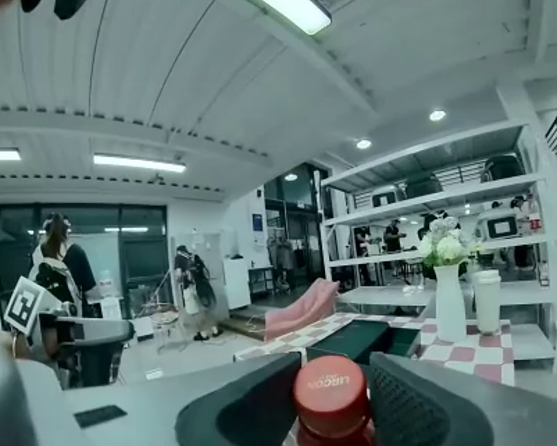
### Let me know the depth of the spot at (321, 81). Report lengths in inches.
The depth is 81.7 in.

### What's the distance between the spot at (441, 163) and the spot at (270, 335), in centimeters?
~221.5 cm

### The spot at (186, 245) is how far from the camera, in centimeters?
Estimated at 415.0 cm.

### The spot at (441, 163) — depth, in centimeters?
Around 162.2 cm.

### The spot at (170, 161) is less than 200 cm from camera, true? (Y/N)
N

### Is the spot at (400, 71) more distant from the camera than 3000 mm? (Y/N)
N

